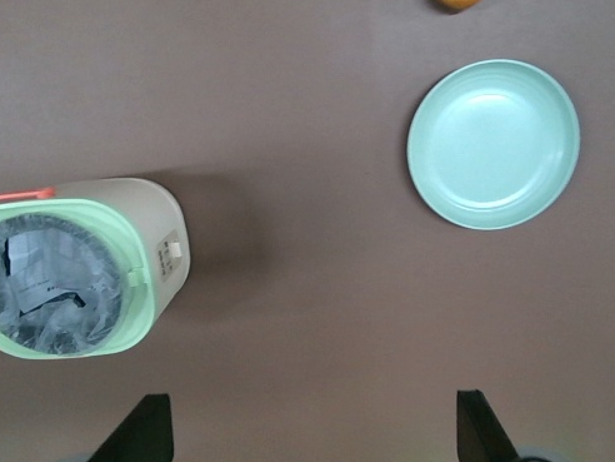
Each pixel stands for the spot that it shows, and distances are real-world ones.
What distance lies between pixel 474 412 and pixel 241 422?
2.124ft

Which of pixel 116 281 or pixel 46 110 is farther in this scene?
pixel 46 110

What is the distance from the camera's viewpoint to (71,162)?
2.033 ft

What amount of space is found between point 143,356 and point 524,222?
543 mm

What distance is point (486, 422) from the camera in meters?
0.112

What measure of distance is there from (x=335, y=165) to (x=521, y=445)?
48.8 centimetres

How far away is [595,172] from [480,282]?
19.7cm

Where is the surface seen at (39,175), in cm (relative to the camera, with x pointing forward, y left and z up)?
(62.8, 33.4, 6.9)

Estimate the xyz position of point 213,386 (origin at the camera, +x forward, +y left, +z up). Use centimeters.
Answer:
(69.5, 13.1, -21.8)

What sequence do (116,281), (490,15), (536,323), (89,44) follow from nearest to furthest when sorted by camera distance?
(116,281), (490,15), (89,44), (536,323)

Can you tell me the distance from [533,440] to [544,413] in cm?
4.6

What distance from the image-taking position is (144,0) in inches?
21.91

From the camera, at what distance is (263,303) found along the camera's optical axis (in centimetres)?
65.2

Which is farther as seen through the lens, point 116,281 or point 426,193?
point 426,193

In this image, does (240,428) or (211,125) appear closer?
(211,125)

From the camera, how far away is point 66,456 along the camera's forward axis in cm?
75.0

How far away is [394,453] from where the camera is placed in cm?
70.1

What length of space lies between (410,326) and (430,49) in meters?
0.353

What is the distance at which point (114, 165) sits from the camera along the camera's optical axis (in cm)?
61.6

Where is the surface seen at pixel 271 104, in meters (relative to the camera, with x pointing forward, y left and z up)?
(0.576, 0.042, 0.151)

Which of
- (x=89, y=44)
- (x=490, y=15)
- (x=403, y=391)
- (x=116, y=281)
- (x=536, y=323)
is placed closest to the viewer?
(x=116, y=281)

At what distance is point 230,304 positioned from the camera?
2.154ft

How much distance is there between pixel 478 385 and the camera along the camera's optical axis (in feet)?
2.160
